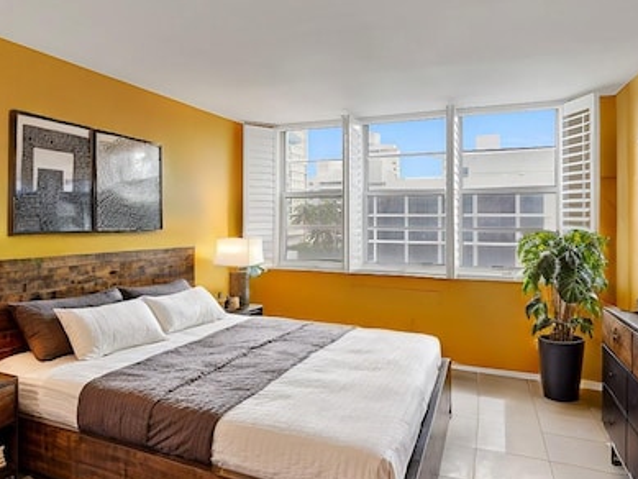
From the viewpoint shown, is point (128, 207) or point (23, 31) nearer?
point (23, 31)

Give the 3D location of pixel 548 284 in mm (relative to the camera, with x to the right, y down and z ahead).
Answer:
(1788, 341, 4064)

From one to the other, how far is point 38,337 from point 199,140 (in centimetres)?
258

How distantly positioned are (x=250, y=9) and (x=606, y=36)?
84.9 inches

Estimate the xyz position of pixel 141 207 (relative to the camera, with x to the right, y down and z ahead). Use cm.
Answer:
(-153, -28, 406)

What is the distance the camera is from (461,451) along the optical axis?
3280 mm

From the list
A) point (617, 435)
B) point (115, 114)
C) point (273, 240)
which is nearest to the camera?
point (617, 435)

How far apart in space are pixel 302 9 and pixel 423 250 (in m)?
3.22

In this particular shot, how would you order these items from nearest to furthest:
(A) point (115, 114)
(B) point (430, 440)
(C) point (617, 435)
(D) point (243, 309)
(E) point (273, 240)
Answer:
(B) point (430, 440), (C) point (617, 435), (A) point (115, 114), (D) point (243, 309), (E) point (273, 240)

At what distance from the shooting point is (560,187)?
15.4ft

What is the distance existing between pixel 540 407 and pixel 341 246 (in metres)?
2.36

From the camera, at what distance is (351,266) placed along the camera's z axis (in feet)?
17.3

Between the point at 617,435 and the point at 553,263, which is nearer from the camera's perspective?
the point at 617,435

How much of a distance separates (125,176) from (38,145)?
32.1 inches

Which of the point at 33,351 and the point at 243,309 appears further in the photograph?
the point at 243,309

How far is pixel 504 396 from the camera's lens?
4.28 m

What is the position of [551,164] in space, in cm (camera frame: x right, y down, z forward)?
(219, -73, 484)

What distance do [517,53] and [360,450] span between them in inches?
107

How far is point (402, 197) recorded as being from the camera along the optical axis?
17.4 feet

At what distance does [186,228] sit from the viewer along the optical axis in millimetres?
4682

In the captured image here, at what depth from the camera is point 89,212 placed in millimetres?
3540

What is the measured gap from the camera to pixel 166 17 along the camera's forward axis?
2.58m

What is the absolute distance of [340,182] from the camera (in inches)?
217
